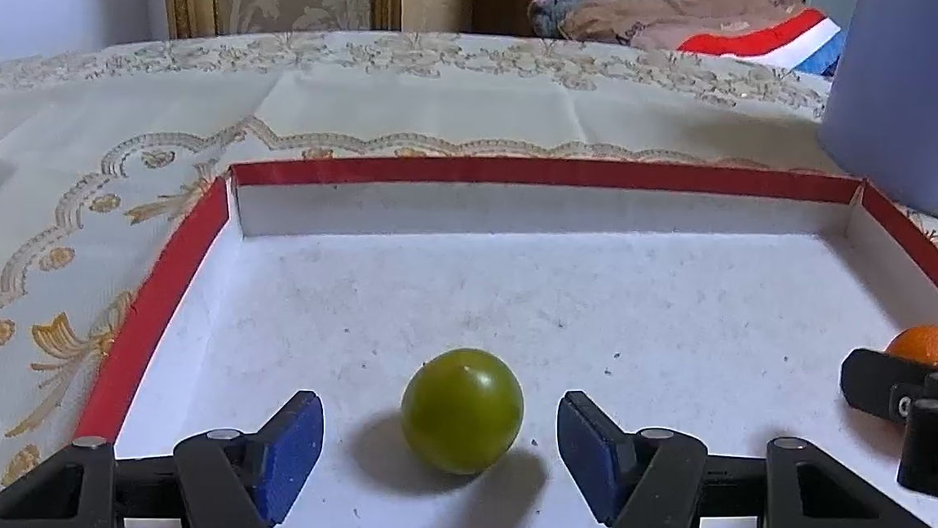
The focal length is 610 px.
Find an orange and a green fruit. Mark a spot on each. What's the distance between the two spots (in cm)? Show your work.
Orange: pixel (934, 346), depth ~ 16.2 cm
Green fruit: pixel (462, 405), depth ~ 15.2 cm
Offset in the image plane ~ 16.8 cm
Depth offset = 16.2 - 15.2 = 1.0 cm
Distance = sqrt(offset in the image plane**2 + depth offset**2) = sqrt(16.8**2 + 1.0**2) = 16.8 cm
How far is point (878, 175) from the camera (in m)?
0.340
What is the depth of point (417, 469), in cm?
16.7
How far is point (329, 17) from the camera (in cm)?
92.3
